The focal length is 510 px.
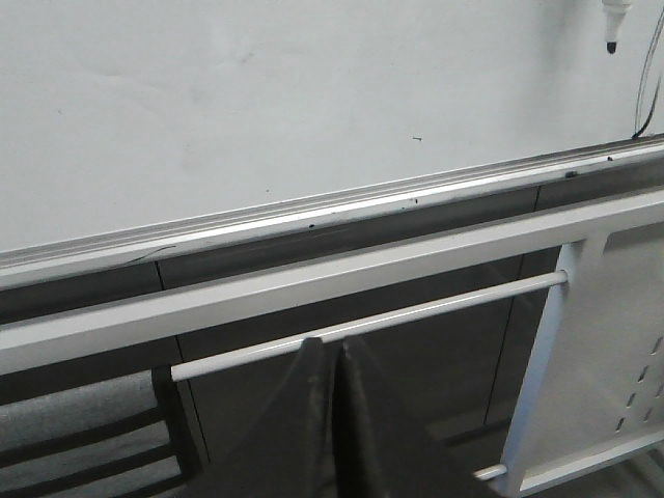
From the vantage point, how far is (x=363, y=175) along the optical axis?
283mm

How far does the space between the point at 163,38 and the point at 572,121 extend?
0.765 ft

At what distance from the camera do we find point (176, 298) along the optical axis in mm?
292

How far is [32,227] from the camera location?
0.242 meters

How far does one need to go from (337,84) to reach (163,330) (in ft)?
0.552

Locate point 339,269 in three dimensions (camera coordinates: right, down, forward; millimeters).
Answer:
(4, 25, 312)

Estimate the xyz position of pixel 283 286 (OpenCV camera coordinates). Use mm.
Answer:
(-29, 35, 303)

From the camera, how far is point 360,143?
27.1cm

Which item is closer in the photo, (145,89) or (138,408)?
(145,89)

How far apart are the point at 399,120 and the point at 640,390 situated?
0.476m

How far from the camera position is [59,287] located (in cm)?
26.8

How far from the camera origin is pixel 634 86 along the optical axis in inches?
12.08

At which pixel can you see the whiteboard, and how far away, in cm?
(258, 104), 24.2 cm

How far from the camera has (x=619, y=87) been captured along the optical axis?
304mm

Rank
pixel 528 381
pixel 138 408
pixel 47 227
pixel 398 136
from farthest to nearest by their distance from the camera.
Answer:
pixel 528 381 → pixel 138 408 → pixel 398 136 → pixel 47 227

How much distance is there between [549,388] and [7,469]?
1.433 ft

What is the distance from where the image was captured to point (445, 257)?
1.084 ft

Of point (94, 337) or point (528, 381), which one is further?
point (528, 381)
